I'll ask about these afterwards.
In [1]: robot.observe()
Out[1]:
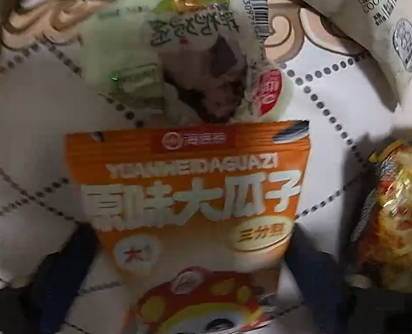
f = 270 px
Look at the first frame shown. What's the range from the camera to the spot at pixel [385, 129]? 9.9 centimetres
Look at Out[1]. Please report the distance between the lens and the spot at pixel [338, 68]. 8.9 centimetres
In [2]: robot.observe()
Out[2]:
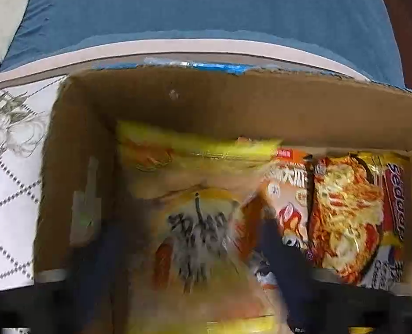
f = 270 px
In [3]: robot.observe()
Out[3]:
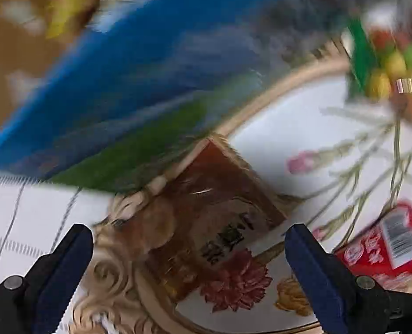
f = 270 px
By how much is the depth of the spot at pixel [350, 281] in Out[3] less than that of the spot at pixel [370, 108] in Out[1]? 2.2 centimetres
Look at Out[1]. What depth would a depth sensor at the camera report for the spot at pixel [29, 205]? 8.6 centimetres
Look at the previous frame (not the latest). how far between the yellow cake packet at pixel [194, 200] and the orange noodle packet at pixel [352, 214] 12.1 centimetres
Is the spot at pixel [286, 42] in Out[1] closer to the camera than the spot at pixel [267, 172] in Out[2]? yep
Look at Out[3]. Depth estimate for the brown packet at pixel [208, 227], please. 16.5 centimetres
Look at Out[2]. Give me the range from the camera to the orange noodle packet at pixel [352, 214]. 18.3 centimetres
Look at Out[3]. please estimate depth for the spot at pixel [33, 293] 6.3 centimetres
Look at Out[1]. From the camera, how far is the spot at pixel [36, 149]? 8.1 centimetres
